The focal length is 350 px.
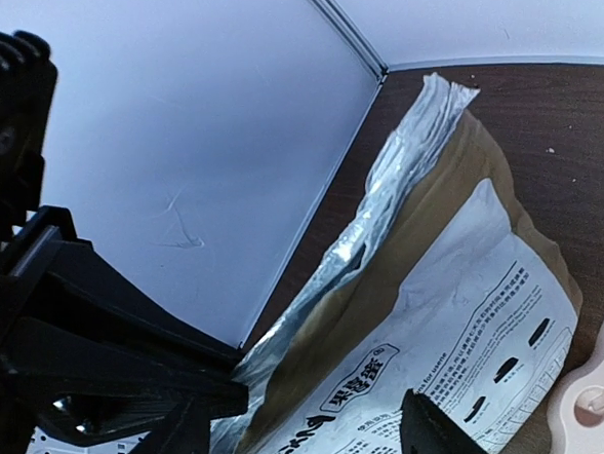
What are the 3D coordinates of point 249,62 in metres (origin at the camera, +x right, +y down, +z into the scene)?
(-0.089, -0.282, 0.547)

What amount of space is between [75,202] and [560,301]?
55.1 cm

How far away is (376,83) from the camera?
68.4cm

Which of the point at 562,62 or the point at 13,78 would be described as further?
the point at 562,62

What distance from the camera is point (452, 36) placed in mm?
521

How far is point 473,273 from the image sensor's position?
0.447 ft

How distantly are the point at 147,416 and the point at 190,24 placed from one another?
549 millimetres

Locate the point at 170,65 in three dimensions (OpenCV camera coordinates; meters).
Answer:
(-0.201, -0.249, 0.470)

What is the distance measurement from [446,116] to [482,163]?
0.093ft

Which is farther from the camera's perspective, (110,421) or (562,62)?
(562,62)

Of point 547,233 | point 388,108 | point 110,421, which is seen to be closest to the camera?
point 110,421

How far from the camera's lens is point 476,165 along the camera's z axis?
10.9 centimetres

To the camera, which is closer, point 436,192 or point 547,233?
point 436,192

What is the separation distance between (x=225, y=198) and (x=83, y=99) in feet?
0.928

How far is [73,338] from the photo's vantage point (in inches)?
3.26

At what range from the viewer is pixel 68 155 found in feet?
1.338

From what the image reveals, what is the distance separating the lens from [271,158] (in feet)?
2.014

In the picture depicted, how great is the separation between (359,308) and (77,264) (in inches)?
3.81

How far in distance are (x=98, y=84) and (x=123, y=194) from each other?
0.169 m

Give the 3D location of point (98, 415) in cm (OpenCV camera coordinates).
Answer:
(-7.6, 7.0, 10.1)

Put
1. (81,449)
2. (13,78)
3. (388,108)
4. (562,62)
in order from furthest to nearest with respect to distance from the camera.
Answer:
(388,108) → (562,62) → (81,449) → (13,78)

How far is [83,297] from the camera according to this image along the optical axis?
93mm

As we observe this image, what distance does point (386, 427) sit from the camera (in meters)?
0.151
